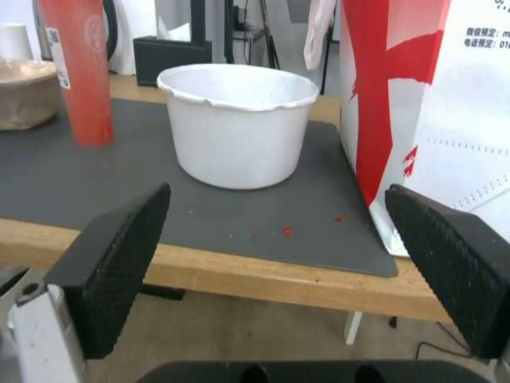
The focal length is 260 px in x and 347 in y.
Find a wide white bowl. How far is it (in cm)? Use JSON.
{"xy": [239, 125], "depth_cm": 29.0}
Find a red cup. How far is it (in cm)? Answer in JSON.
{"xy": [77, 68], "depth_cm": 36.5}
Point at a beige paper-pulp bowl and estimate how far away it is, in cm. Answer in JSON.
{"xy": [24, 92], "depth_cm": 40.5}
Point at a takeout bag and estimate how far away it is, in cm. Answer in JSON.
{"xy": [430, 107], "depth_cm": 20.4}
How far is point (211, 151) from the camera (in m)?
0.32
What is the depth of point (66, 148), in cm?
39.9
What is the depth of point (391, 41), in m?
0.24
